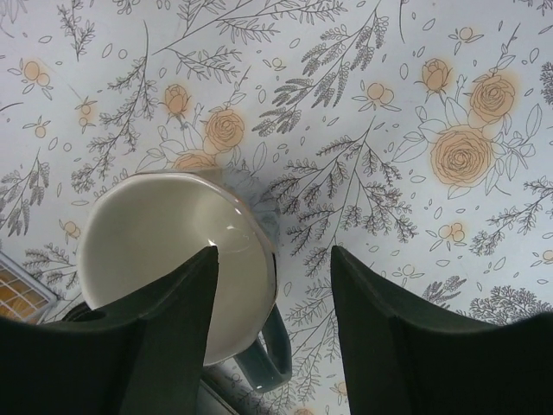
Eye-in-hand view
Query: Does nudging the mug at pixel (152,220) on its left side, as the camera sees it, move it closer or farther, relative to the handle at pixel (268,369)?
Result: closer
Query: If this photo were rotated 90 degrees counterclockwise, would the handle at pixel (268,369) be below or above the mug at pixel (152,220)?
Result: above
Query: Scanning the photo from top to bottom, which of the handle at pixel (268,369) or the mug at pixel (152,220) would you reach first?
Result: the mug
